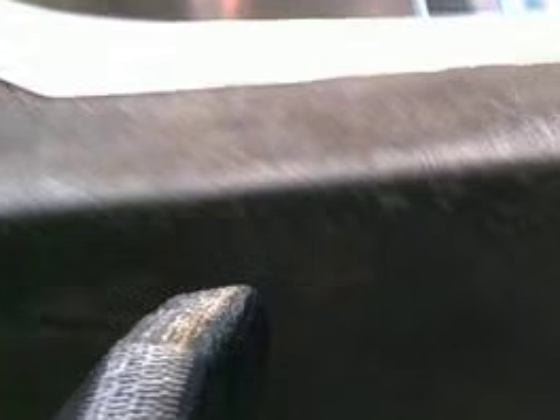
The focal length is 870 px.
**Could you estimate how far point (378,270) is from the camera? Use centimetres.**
13.2 cm

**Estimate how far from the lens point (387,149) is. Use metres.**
0.132 m

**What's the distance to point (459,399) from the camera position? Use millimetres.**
149 mm

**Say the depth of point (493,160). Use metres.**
0.128 m

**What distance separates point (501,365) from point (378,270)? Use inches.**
1.3 in

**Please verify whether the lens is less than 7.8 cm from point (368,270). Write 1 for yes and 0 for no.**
0

